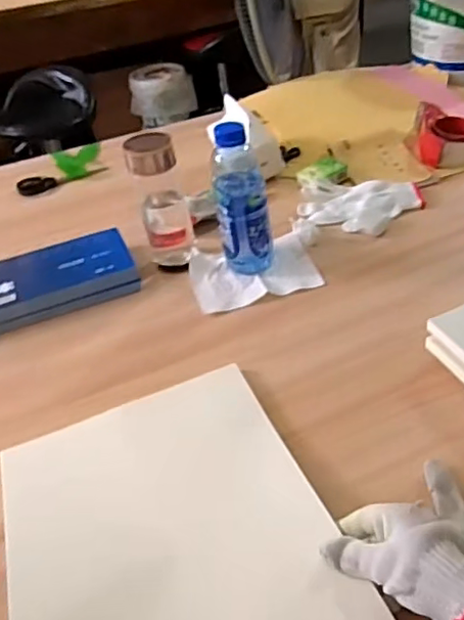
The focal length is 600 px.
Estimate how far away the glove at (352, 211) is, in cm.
96.2
